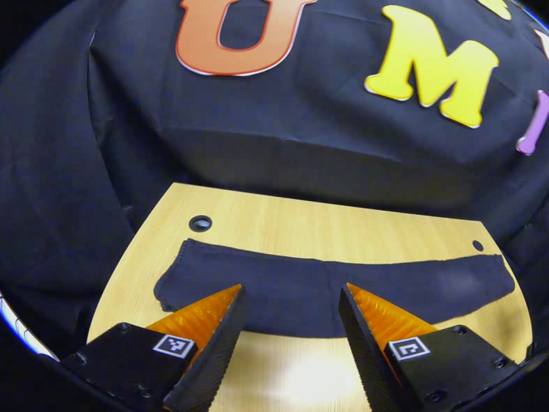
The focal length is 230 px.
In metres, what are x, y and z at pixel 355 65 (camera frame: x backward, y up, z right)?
(-0.367, 0.348, 0.164)

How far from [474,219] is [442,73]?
67.4 centimetres

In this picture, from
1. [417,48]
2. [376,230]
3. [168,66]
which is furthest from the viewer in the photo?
[376,230]

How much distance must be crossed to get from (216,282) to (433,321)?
1.507ft

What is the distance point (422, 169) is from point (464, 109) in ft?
0.785

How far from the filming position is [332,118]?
0.459 meters

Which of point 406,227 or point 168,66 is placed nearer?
point 168,66

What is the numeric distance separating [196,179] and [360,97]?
514 mm

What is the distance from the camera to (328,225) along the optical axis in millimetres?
554

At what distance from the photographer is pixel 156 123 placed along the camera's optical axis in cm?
50.6

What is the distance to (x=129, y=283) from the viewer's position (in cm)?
35.1

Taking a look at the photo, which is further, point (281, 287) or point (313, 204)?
point (313, 204)

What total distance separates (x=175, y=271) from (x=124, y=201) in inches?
19.87

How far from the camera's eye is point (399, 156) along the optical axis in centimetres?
49.8

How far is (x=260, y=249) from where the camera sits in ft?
1.550

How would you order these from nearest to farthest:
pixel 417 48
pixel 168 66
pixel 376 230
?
pixel 417 48 → pixel 168 66 → pixel 376 230

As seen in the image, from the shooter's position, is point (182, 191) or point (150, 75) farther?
point (182, 191)

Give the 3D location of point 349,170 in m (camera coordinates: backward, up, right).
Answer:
(-0.548, 0.106, 0.194)

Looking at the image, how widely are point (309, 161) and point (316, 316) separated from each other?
402 millimetres

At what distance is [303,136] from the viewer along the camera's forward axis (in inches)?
19.52

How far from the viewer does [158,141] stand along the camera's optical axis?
1.819ft

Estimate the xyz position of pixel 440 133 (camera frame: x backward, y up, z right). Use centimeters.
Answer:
(-43.2, 21.4, 42.3)

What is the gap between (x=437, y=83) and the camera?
348 millimetres
